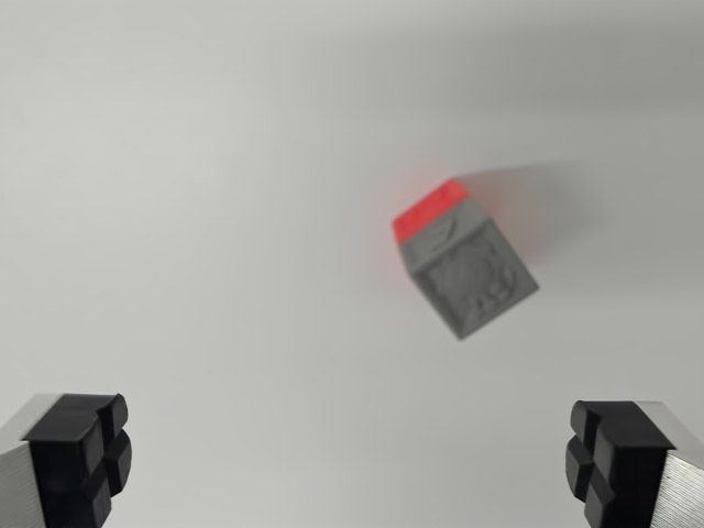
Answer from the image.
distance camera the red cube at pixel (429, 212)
Its depth is about 36.6 centimetres.
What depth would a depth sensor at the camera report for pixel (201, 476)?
Roughly 47.4 centimetres.
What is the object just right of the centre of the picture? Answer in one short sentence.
It is a small grey block with a raised design on it and a bright red side.
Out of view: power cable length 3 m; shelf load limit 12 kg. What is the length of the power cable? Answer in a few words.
3 m
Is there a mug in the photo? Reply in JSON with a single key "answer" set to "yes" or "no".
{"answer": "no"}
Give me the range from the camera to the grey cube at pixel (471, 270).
Estimated at 31.1 centimetres.
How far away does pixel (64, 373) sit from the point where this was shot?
I'd estimate 44.1 centimetres.
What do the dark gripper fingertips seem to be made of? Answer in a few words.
Black rubber or plastic
